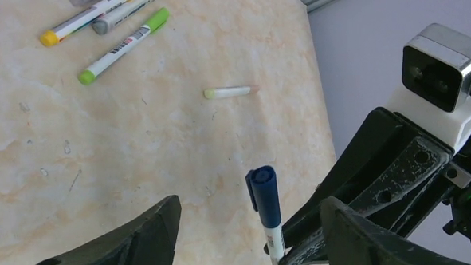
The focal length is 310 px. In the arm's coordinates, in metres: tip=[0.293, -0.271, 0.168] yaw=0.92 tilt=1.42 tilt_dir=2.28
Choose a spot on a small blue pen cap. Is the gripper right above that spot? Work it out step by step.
Small blue pen cap: pixel (262, 180)
Spot straight below the gripper: (251, 205)
Gap right in the image ≈ -0.012 m (as if seen from straight overhead; perspective puts the point's pixel right of the landing spot)
Gap up in the image ≈ 0.005 m
Image right, in the arm's axes = (cos(yaw), sin(yaw)) = (cos(0.92), sin(0.92)) = (0.606, 0.796)
Image up, in the arm's axes = (-sin(yaw), cos(yaw)) = (-0.796, 0.606)
Move = gap right × image right + gap up × image up = -0.012 × (0.606, 0.796) + 0.005 × (-0.796, 0.606) = (-0.011, -0.007) m
Goal = tip + move = (0.293, -0.271) + (-0.011, -0.007) = (0.282, -0.278) m
Length of the move = √((-0.011)² + (-0.007)²) = 0.013 m
Lined up (within 0.02 m)? 0.013 < 0.02, so yes
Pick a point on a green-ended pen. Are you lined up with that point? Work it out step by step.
Green-ended pen: pixel (158, 20)
Spot straight below the gripper: (251, 205)
Gap right in the image ≈ 0.008 m (as if seen from straight overhead; perspective puts the point's pixel left of the landing spot)
Gap up in the image ≈ 0.230 m
Image right, in the arm's axes = (cos(yaw), sin(yaw)) = (cos(0.92), sin(0.92)) = (0.606, 0.796)
Image up, in the arm's axes = (-sin(yaw), cos(yaw)) = (-0.796, 0.606)
Move = gap right × image right + gap up × image up = 0.008 × (0.606, 0.796) + 0.230 × (-0.796, 0.606) = (-0.178, 0.146) m
Goal = tip + move = (0.293, -0.271) + (-0.178, 0.146) = (0.115, -0.125) m
Length of the move = √((-0.178)² + 0.146²) = 0.230 m
Lined up (within 0.02 m)? 0.230 ≥ 0.02, so no
